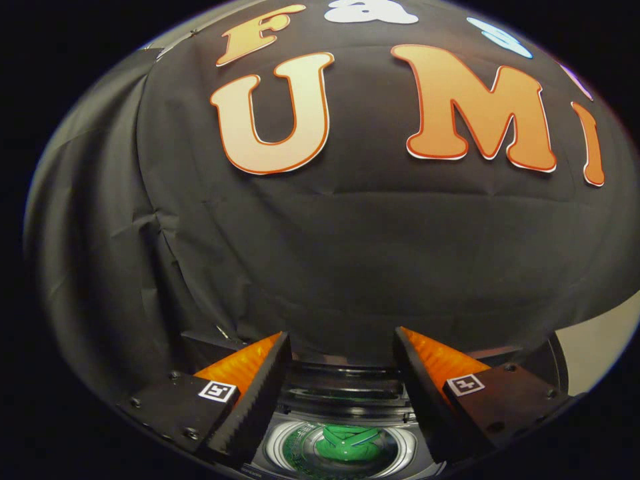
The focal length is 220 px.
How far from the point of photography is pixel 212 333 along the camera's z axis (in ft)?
2.133

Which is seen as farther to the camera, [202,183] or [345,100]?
[202,183]

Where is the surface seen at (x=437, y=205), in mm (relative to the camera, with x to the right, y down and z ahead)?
(233, -82, 380)

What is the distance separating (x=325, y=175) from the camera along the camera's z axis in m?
0.421

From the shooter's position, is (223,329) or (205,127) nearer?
(205,127)

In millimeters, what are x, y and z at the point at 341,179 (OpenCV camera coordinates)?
(40, -141, 416)

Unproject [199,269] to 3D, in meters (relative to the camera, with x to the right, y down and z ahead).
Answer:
(-0.377, 0.100, 0.587)

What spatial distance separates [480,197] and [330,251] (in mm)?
367

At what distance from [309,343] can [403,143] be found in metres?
0.755

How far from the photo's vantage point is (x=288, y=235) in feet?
1.702

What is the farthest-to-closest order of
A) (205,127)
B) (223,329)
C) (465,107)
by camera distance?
(223,329) > (205,127) > (465,107)

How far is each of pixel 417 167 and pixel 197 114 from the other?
576mm

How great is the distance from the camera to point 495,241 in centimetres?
36.5

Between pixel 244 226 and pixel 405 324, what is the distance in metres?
0.543

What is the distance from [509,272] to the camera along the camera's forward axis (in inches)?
14.87

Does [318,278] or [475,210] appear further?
[318,278]

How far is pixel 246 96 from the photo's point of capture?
360mm

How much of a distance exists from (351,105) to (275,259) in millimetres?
460

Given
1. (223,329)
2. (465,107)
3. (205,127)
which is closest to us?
(465,107)

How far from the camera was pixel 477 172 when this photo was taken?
0.322 meters

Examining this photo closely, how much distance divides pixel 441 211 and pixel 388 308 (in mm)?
316

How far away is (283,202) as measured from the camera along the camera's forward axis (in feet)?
1.572

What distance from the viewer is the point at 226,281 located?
2.120 ft
